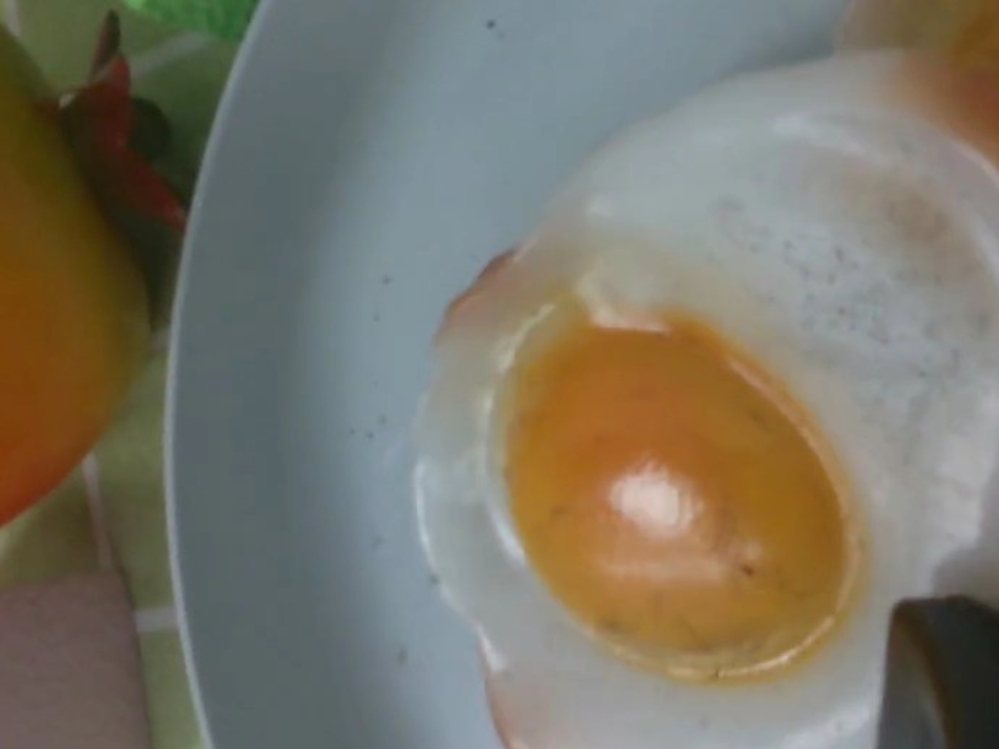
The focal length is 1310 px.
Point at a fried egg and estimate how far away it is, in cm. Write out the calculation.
Location: (762, 433)
Opposite edges: (539, 221), (944, 593)
Apparent size = sqrt((944 - 539)**2 + (593 - 221)**2) = 550 px
Actual size ~ 4.6 cm
Depth = focal length * actual size / apparent size = 1310 * 4.6 / 550 = 11.0 cm
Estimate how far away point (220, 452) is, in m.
0.165
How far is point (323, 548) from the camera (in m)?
0.168
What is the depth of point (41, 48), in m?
0.207
